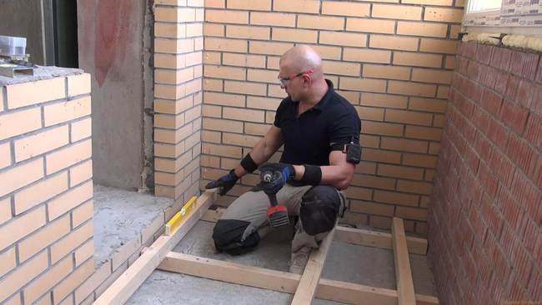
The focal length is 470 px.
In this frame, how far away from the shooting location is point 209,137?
334 centimetres

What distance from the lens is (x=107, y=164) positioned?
3051mm

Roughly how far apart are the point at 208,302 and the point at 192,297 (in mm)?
90

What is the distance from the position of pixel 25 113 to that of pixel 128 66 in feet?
4.34

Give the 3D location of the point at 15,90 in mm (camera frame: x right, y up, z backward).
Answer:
(-839, 204, -1542)

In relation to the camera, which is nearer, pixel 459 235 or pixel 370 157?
pixel 459 235

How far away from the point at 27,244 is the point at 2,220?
0.17 metres

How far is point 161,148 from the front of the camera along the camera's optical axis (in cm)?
295

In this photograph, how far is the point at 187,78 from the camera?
299cm

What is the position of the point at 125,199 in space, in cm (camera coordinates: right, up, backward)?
(-91, -29, -294)

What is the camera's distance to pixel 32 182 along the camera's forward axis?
1.68m

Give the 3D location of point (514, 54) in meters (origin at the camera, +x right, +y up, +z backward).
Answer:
(0.93, 0.38, -1.80)

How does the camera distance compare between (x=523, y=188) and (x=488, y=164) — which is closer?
(x=523, y=188)

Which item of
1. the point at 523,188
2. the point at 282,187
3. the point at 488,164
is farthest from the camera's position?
the point at 282,187

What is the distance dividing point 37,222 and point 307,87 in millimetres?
1553

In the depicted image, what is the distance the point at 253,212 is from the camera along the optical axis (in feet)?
9.21

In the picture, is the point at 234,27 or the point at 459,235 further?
the point at 234,27

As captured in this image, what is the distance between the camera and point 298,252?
2.67 meters

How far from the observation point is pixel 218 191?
3361 mm

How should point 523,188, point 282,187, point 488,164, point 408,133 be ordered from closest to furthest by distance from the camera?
point 523,188 < point 488,164 < point 282,187 < point 408,133

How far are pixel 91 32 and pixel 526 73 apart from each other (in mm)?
2358

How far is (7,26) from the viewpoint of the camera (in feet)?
9.33

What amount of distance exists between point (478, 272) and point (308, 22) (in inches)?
71.5
